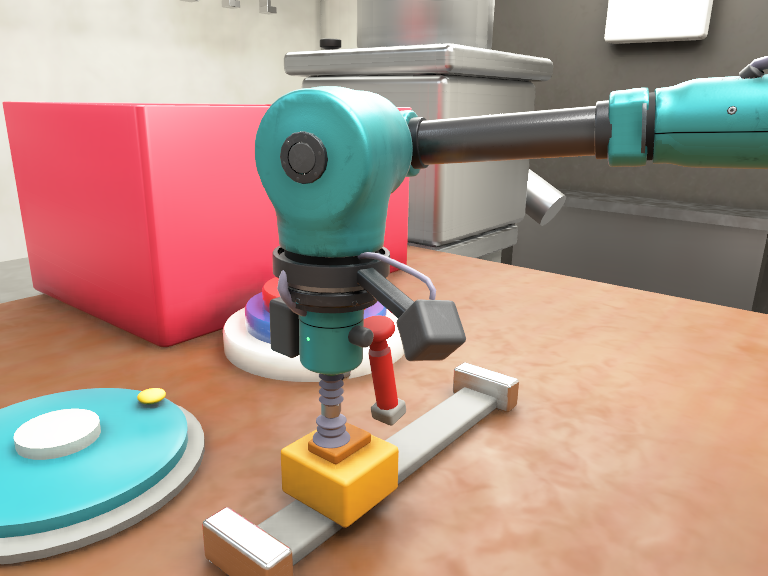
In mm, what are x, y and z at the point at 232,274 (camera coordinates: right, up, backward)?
(-182, 16, -713)

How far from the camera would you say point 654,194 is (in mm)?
2556

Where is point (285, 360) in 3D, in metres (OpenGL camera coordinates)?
(-0.097, -0.072, -0.586)

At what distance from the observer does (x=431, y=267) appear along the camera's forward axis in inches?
39.77

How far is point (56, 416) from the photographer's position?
0.445m

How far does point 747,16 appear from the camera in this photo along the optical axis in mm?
2214

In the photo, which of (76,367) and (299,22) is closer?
(76,367)

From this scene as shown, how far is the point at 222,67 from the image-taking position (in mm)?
3107

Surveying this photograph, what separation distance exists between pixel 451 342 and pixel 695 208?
2387mm

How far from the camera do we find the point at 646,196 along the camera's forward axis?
8.457ft

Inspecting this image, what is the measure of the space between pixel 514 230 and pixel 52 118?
1.281 metres

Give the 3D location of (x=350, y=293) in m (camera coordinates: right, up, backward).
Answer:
(-0.019, -0.003, -0.333)

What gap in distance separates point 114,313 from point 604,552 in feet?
1.932

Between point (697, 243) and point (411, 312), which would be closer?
point (411, 312)

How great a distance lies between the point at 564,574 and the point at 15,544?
328 mm

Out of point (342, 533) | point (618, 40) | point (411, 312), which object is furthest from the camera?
point (618, 40)

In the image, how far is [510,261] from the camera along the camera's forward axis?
10.043 feet

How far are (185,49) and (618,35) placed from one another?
78.93 inches

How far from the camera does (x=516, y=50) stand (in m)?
2.793

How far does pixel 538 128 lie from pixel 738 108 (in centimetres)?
9.7

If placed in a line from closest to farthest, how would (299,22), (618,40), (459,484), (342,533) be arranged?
1. (342,533)
2. (459,484)
3. (618,40)
4. (299,22)

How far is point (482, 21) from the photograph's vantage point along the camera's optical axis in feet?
4.812

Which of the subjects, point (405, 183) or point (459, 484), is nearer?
point (459, 484)
